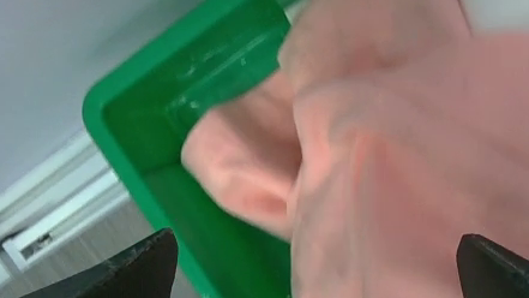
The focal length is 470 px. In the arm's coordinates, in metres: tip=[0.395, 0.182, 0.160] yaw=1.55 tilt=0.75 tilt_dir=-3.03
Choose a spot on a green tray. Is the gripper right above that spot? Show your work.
Green tray: pixel (217, 53)
Where the gripper would land: (337, 212)
Offset right in the picture ~ -0.077 m
Offset up in the picture ~ 0.076 m
Picture right, in the arm's axes = (cos(yaw), sin(yaw)) = (cos(1.55), sin(1.55)) = (0.021, 1.000)
Picture up, in the arm's axes = (-sin(yaw), cos(yaw)) = (-1.000, 0.021)
Move = offset right * picture right + offset up * picture up = -0.077 * (0.021, 1.000) + 0.076 * (-1.000, 0.021) = (-0.078, -0.075) m
Goal = tip + move = (0.395, 0.182) + (-0.078, -0.075) = (0.317, 0.107) m
Length of the move = sqrt((-0.078)**2 + (-0.075)**2) = 0.108 m
Lined up (within 0.02 m)? 0.108 >= 0.02, so no
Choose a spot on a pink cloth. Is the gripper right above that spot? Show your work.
Pink cloth: pixel (404, 133)
Where the gripper would land: (337, 212)
Offset right in the picture ~ 0.026 m
Offset up in the picture ~ 0.034 m
Picture right, in the arm's axes = (cos(yaw), sin(yaw)) = (cos(1.55), sin(1.55)) = (0.021, 1.000)
Picture up, in the arm's axes = (-sin(yaw), cos(yaw)) = (-1.000, 0.021)
Move = offset right * picture right + offset up * picture up = 0.026 * (0.021, 1.000) + 0.034 * (-1.000, 0.021) = (-0.033, 0.027) m
Goal = tip + move = (0.395, 0.182) + (-0.033, 0.027) = (0.362, 0.209) m
Length of the move = sqrt((-0.033)**2 + 0.027**2) = 0.043 m
Lined up (within 0.02 m)? 0.043 >= 0.02, so no
